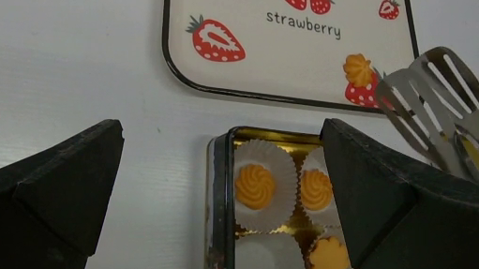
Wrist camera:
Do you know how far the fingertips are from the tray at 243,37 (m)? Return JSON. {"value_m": 0.257}
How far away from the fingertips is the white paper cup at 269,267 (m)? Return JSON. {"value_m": 0.240}
